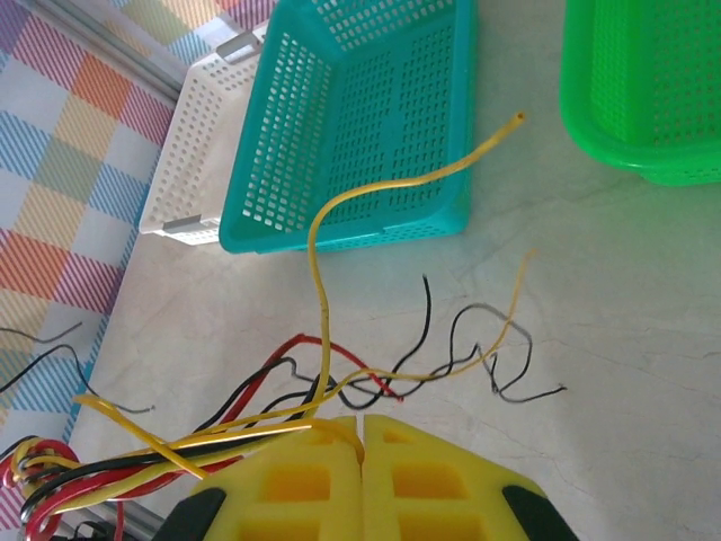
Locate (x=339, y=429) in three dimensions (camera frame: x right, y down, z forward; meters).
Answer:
(-0.003, 0.030, 0.083)

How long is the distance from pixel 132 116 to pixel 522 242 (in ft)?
2.592

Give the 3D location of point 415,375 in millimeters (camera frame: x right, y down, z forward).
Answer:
(53, 92, 393)

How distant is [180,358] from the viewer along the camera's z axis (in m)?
0.594

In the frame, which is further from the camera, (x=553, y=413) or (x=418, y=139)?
(x=418, y=139)

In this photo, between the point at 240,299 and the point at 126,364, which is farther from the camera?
the point at 126,364

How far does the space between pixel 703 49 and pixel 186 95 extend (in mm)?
634

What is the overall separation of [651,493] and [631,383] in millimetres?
67

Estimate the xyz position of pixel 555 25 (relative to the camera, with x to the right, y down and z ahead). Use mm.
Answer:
(197, -242, 430)

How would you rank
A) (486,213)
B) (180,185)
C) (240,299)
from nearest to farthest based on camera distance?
(486,213), (240,299), (180,185)

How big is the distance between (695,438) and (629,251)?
0.429 feet

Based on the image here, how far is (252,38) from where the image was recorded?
0.617m

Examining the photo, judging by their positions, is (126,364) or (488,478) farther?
(126,364)

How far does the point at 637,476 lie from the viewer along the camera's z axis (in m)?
0.282

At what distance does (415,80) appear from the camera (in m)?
0.506

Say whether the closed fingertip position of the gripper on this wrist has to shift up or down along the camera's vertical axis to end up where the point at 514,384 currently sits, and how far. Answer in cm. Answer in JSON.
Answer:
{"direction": "down", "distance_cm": 5.3}

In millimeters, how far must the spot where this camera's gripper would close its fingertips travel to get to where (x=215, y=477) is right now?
35

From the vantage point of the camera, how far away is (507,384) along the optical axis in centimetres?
34.6

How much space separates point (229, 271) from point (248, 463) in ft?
1.798

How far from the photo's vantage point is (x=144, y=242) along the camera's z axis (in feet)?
2.491

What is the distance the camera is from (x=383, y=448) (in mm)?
75

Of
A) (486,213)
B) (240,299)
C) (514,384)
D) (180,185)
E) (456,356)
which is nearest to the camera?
(514,384)

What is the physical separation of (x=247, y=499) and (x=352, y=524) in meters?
0.015

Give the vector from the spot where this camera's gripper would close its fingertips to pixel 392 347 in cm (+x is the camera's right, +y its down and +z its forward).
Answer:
(3.3, 3.6, 32.2)

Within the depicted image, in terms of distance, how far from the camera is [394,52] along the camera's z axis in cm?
54.2

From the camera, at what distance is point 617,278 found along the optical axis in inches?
12.80

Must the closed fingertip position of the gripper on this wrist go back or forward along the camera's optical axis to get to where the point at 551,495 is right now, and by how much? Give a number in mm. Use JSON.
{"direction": "forward", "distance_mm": 212}
